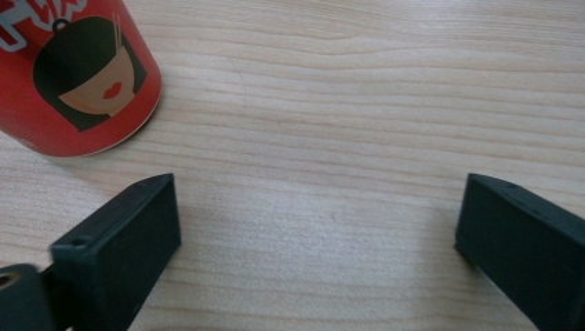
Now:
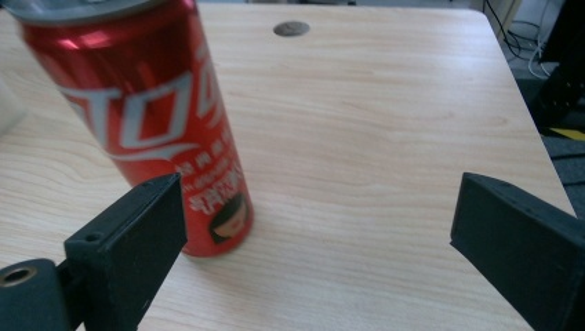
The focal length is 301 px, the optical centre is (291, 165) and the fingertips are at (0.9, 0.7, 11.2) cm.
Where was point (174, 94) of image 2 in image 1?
out of view
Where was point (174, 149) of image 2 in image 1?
out of view
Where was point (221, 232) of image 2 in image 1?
[80, 104]
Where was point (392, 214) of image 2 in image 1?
[387, 78]
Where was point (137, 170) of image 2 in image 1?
out of view
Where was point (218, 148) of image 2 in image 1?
out of view
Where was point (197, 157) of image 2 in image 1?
out of view
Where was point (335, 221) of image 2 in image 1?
[299, 91]
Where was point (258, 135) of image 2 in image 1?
out of view
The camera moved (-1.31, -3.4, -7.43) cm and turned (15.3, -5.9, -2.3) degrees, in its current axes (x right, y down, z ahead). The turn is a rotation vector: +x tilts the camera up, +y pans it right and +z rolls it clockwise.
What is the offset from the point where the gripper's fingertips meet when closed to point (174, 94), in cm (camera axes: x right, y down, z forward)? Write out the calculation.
Match in image 1: out of view, so can't triangulate
Estimated depth ≈ 10.8 cm
Right of the camera = (x - centre x) × depth / focal length = (174 - 291) × 10.8 / 301 = -4.2 cm
Down from the camera = (y - centre y) × depth / focal length = (94 - 165) × 10.8 / 301 = -2.5 cm
Offset = (right, down, depth) - fingertips = (-4.2, -2.5, 10.8) - (0.9, 0.7, 11.2) = (-5.1, -3.2, -0.4) cm
Is that point where the fingertips would close? no
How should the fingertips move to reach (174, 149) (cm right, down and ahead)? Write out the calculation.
Match in image 1: out of view, so can't triangulate
Estimated depth ≈ 12.2 cm
Right of the camera = (x - centre x) × depth / focal length = (174 - 291) × 12.2 / 301 = -4.7 cm
Down from the camera = (y - centre y) × depth / focal length = (149 - 165) × 12.2 / 301 = -0.6 cm
Offset = (right, down, depth) - fingertips = (-4.7, -0.6, 12.2) - (0.9, 0.7, 11.2) = (-5.6, -1.3, 1.0) cm
Is that point where the fingertips would close? no
